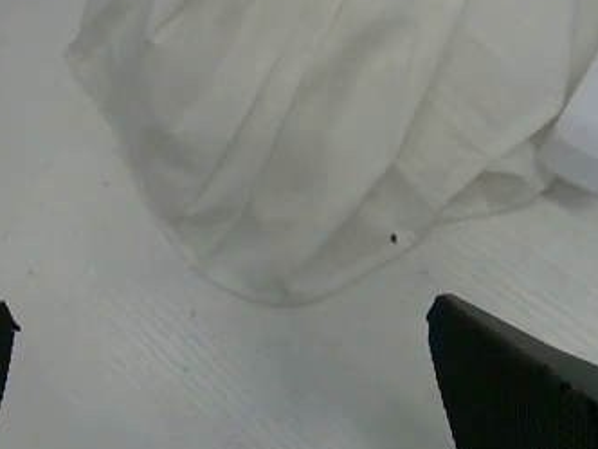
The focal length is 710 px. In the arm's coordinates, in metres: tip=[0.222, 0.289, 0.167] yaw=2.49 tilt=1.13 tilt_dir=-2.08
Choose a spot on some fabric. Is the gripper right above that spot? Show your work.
Fabric: pixel (323, 49)
Going straight down, the gripper lands at: (327, 341)
Error right in the picture ≈ 0.008 m
Error up in the picture ≈ 0.109 m
Picture right, in the arm's axes = (cos(yaw), sin(yaw)) = (cos(2.49), sin(2.49)) = (-0.795, 0.606)
Picture up, in the arm's axes = (-sin(yaw), cos(yaw)) = (-0.606, -0.795)
Move = error right * picture right + error up * picture up = 0.008 * (-0.795, 0.606) + 0.109 * (-0.606, -0.795) = (-0.072, -0.082) m
Goal = tip + move = (0.222, 0.289) + (-0.072, -0.082) = (0.150, 0.207) m
Distance to move = sqrt((-0.072)^2 + (-0.082)^2) = 0.109 m
Lined up (within 0.02 m)? 0.109 >= 0.02, so no
